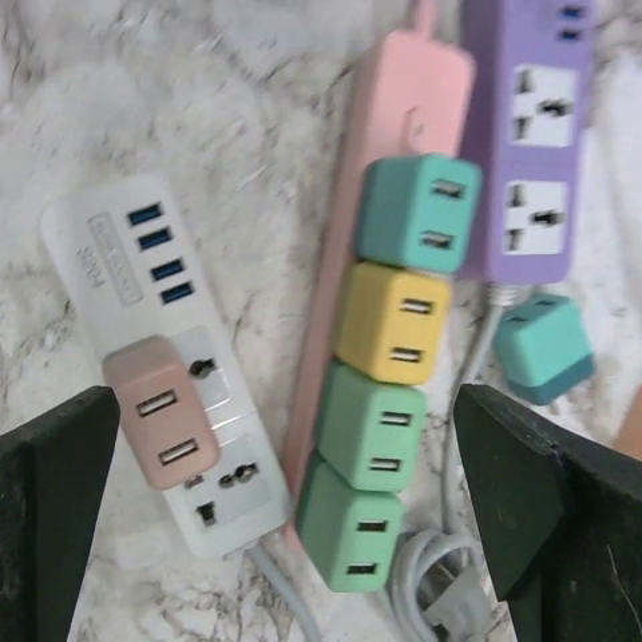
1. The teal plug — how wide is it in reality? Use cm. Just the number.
4.8
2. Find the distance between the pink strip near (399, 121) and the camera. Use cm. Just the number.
24.0
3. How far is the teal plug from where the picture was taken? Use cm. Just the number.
29.0
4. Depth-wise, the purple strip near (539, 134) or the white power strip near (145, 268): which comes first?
white power strip
